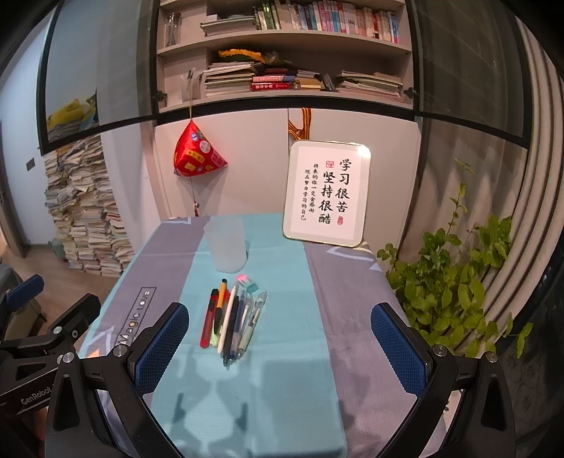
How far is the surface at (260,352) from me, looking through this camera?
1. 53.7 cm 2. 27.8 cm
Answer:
2
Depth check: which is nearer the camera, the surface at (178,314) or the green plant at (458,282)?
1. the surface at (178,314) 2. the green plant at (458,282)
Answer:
1
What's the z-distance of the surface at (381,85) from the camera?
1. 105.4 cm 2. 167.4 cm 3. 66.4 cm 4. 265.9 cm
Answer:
3
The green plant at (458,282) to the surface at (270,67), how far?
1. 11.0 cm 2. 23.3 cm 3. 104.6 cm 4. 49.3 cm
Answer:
3
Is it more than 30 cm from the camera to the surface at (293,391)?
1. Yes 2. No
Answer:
2
